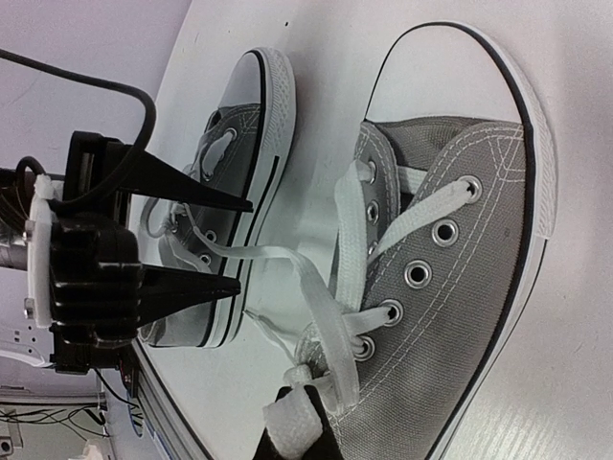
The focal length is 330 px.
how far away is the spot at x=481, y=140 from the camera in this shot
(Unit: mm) Approximately 97 mm
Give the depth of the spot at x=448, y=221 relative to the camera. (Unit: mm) Approximately 101 mm
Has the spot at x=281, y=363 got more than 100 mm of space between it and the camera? Yes
